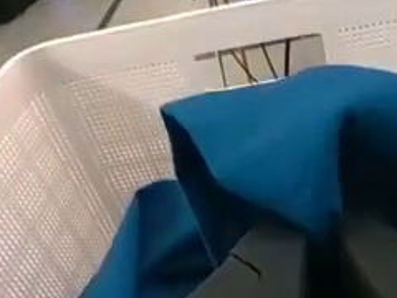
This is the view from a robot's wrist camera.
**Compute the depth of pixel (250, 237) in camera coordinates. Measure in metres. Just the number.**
0.081

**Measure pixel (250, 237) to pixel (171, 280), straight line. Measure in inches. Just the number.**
6.5

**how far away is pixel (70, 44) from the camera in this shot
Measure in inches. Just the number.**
13.2

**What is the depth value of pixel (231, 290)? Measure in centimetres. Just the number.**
6.6

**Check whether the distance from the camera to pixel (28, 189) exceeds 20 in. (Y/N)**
N.

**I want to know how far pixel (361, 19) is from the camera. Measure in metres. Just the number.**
0.297

